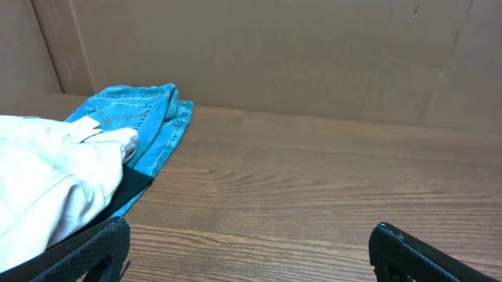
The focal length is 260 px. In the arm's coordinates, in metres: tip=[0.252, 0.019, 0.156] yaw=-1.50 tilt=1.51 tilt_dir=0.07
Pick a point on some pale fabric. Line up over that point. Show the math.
Pale fabric: pixel (63, 157)
Where the gripper would land: below the image
Offset right in the image ≈ -0.236 m
Offset up in the image ≈ 0.207 m
Image right, in the arm's axes = (cos(yaw), sin(yaw)) = (cos(-1.50), sin(-1.50)) = (0.071, -0.997)
Image up, in the arm's axes = (-sin(yaw), cos(yaw)) = (0.997, 0.071)
Move = offset right * image right + offset up * image up = -0.236 * (0.071, -0.997) + 0.207 * (0.997, 0.071) = (0.190, 0.250) m
New position = tip + move = (0.252, 0.019) + (0.190, 0.250) = (0.442, 0.269) m
Distance to move = sqrt(0.190^2 + 0.250^2) = 0.314 m
Lined up before moving (within 0.02 m)? 0.314 >= 0.02, so no
